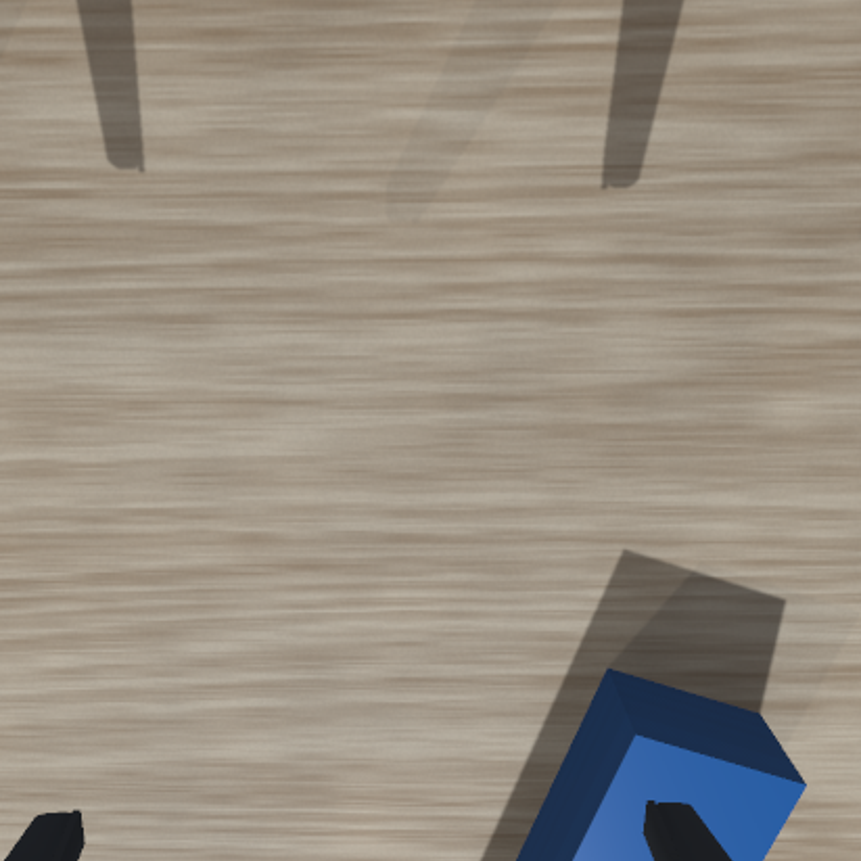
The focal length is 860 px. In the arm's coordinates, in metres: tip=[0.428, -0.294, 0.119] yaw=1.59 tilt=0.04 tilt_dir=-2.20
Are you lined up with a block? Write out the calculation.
Block: at (661, 763)
Where the gripper would land: (371, 591)
Error right in the image: about 0.059 m
Error up in the image: about -0.025 m
Image right, in the arm's axes = (cos(yaw), sin(yaw)) = (cos(1.59), sin(1.59)) = (-0.019, 1.000)
Image up, in the arm's axes = (-sin(yaw), cos(yaw)) = (-1.000, -0.019)
Move = error right * image right + error up * image up = 0.059 * (-0.019, 1.000) + (-0.025) * (-1.000, -0.019) = (0.024, 0.059) m
New position = tip + move = (0.428, -0.294) + (0.024, 0.059) = (0.452, -0.235) m
Distance to move = sqrt(0.024^2 + 0.059^2) = 0.064 m
Lined up (within 0.02 m)? 0.064 >= 0.02, so no
